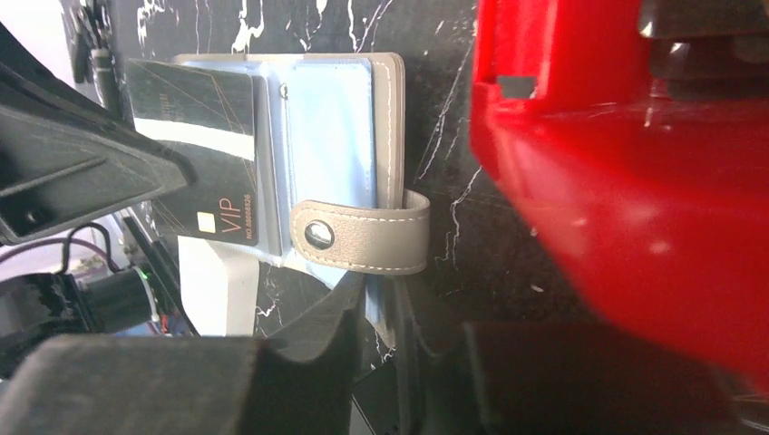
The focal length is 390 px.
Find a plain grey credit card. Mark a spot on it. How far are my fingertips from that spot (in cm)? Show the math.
Where the fingertips would meet: pixel (380, 271), depth: about 14.9 cm
Plain grey credit card: pixel (190, 101), depth: about 17.4 cm
Forward = object depth - fingertip depth = 17.4 - 14.9 = 2.5 cm
Right of the fingertips: about -8.5 cm
Down from the fingertips: about -7.2 cm
Distance = sqrt(forward^2 + right^2 + down^2) = sqrt(2.5^2 + (-8.5)^2 + (-7.2)^2) = 11.4 cm
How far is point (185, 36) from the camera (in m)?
0.234
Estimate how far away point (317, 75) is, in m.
0.131
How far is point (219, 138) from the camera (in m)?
0.175
